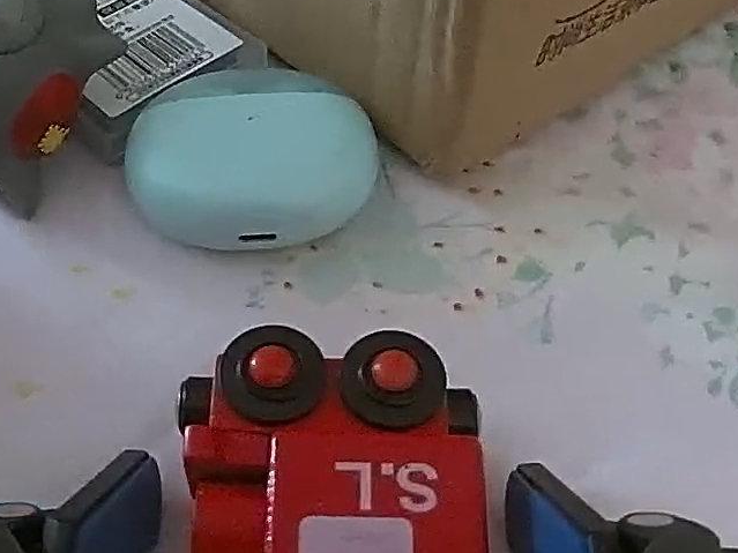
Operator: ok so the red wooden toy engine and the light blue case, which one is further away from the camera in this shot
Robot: light blue case
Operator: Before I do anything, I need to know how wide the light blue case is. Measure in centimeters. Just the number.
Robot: 5.8
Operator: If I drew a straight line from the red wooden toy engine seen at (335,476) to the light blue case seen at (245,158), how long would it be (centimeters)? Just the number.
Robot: 8.6
